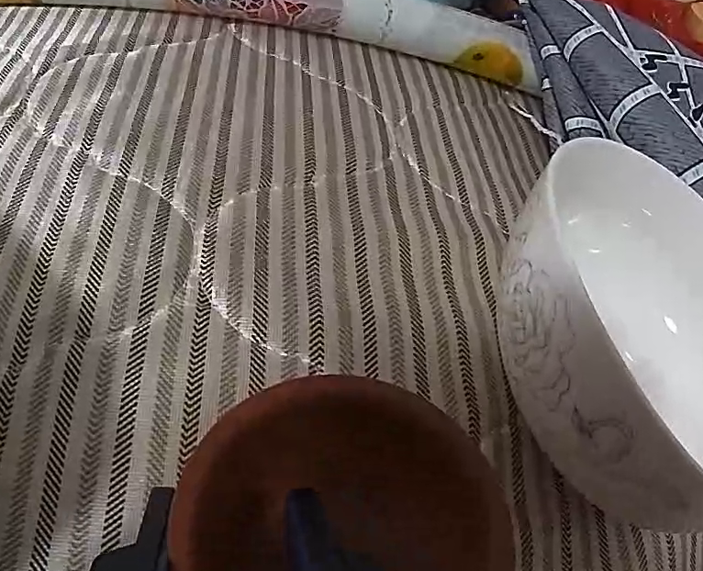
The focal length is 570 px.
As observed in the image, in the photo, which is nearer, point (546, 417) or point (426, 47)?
point (546, 417)

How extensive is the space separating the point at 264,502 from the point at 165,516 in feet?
0.066

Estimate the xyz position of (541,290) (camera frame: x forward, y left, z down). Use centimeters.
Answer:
(12.8, -4.5, 0.0)

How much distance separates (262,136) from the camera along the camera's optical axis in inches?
8.07

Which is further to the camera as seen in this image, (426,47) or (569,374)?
(426,47)

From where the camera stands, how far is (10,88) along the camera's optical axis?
0.185 metres

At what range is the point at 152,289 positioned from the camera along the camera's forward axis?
15.1 centimetres

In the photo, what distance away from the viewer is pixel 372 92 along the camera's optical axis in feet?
0.812

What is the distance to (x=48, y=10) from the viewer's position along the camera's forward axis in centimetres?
22.4

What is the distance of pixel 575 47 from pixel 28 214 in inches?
9.62

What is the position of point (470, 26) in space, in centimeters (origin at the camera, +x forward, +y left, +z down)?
(26.8, -6.7, -13.4)

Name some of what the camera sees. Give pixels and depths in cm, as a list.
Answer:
- white bowl [673, 349]: 18.2 cm

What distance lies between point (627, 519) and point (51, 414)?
0.152 m

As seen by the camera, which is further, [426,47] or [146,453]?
[426,47]

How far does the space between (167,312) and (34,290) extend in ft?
0.126

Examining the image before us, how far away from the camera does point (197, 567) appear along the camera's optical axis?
8.8 cm

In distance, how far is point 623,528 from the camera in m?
0.157

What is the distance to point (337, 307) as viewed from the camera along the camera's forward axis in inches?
6.61
